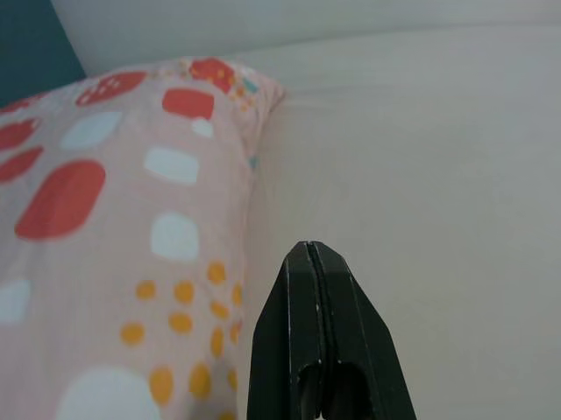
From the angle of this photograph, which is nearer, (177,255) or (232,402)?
(232,402)

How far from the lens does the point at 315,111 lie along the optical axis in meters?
0.538

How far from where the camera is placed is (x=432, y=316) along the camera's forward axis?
0.249 metres

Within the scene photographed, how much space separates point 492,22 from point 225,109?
0.848 meters

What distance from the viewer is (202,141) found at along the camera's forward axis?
1.043 feet

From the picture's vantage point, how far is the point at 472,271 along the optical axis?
279 millimetres

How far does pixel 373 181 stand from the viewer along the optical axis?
0.384m

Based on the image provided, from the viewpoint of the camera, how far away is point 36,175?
26.2cm

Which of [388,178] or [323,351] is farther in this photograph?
[388,178]

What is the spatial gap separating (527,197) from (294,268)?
34.7 cm

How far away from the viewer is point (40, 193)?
246 mm

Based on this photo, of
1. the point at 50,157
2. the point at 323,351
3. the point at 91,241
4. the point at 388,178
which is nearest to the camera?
the point at 323,351

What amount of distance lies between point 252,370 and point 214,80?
1.260ft

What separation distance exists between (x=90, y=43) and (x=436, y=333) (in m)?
0.943

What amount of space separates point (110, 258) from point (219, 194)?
0.100 metres

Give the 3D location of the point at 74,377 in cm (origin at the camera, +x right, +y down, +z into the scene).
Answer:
(-10.1, 8.1, 16.9)

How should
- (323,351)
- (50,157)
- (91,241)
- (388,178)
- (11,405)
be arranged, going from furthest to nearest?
(388,178) → (50,157) → (91,241) → (11,405) → (323,351)

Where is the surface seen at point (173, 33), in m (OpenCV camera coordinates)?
(-0.264, -0.411, 0.828)

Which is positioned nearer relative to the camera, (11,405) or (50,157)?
(11,405)

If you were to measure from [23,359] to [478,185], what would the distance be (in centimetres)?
39.2

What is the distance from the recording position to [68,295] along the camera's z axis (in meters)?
0.194

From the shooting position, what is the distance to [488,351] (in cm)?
22.6

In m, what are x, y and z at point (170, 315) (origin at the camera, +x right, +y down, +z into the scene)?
(-0.065, 0.061, 0.202)
